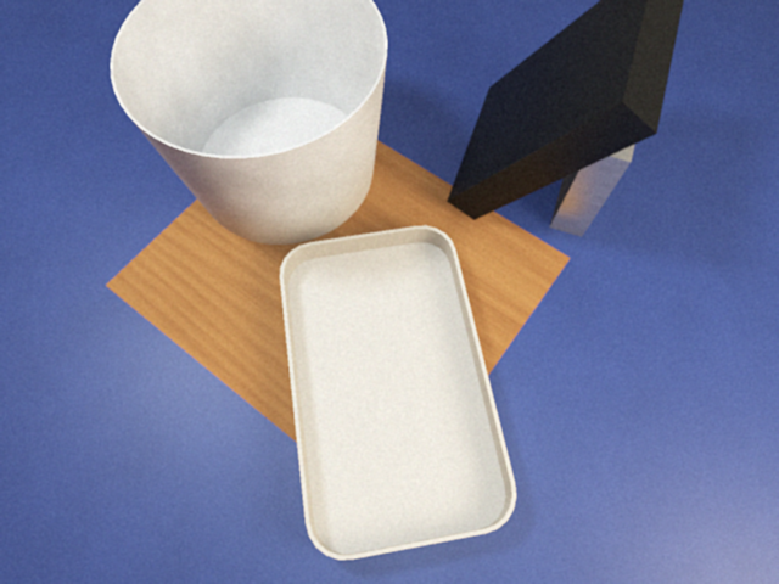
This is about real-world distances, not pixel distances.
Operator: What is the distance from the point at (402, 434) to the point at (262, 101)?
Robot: 14.6 inches
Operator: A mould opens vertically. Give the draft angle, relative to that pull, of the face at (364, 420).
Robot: 90 degrees
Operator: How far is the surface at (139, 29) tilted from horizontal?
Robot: 85 degrees
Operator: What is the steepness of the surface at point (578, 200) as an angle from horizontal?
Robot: 90 degrees
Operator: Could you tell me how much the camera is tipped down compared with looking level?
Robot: 66 degrees
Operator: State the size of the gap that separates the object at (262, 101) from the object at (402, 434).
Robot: 0.6 inches
